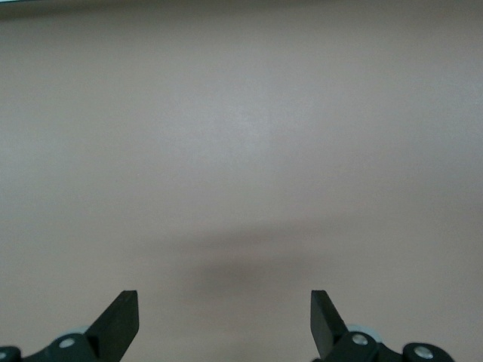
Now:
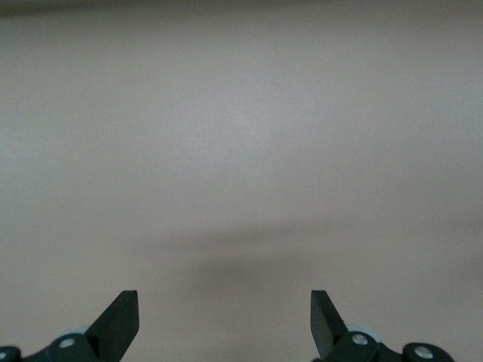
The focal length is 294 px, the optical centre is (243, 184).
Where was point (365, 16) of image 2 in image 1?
[364, 17]
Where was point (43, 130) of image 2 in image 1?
[44, 132]
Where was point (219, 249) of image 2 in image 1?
[220, 249]
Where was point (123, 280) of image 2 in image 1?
[123, 281]
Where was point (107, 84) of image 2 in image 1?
[108, 86]
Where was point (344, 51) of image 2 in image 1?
[343, 52]
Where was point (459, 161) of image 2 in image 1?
[458, 161]
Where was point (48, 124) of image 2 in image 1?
[49, 126]
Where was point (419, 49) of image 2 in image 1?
[418, 49]
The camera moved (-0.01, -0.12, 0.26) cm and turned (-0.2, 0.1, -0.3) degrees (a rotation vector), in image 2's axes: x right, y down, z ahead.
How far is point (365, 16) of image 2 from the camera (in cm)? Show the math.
Match in image 1: (364, 17)
Lens distortion: small
With the camera's turn undone = (364, 17) rotated by (0.2, -0.1, 0.3) degrees = (365, 16)
Disparity in x = 365 - 365 = 0 px, too small to triangulate
Depth ≈ 55.6 cm
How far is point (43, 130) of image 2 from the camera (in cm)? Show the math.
Match in image 1: (44, 132)
Lens distortion: small
With the camera's turn undone = (44, 132) rotated by (0.2, -0.1, 0.3) degrees = (43, 130)
Disparity in x = 43 - 43 = 0 px, too small to triangulate
Depth ≈ 57.6 cm
